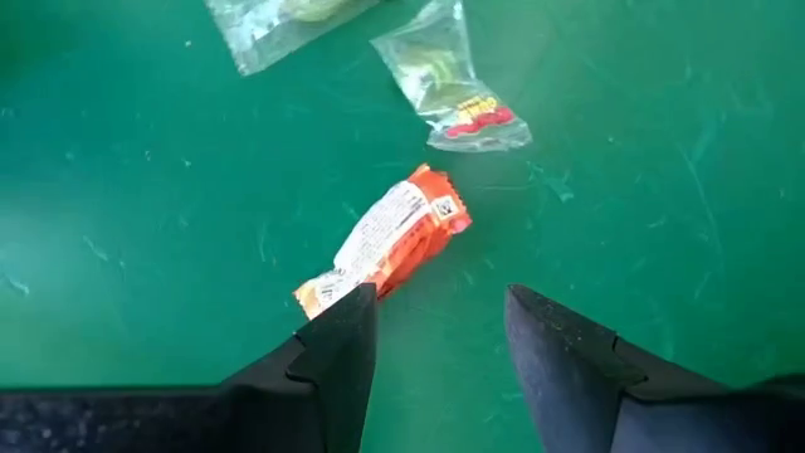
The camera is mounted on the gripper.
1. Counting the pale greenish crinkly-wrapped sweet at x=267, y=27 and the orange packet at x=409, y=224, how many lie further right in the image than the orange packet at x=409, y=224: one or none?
none
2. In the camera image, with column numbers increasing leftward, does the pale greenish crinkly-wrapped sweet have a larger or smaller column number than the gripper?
larger
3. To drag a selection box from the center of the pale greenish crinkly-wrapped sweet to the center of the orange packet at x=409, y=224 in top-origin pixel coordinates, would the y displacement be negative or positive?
positive
